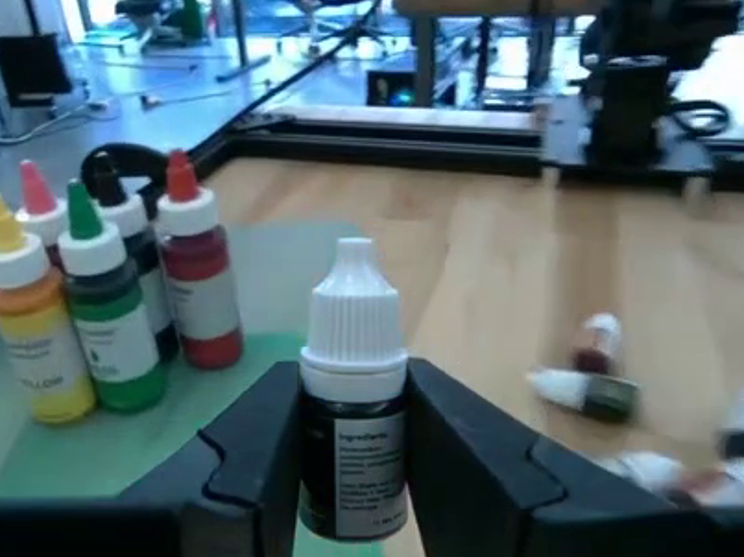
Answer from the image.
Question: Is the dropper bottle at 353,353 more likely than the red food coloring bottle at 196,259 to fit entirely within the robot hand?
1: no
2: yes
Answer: 2

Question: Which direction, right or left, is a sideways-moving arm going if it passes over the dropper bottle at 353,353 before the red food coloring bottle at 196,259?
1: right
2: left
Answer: 2

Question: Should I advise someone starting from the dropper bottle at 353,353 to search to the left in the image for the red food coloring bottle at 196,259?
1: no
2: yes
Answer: 2

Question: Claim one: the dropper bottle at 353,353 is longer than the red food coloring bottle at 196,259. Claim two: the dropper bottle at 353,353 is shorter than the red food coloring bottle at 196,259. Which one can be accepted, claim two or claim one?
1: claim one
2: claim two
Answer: 2

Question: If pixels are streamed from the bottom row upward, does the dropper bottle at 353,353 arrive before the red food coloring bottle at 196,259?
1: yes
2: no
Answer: 1

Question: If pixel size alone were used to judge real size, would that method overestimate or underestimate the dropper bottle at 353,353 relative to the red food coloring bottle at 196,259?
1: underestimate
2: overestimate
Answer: 2

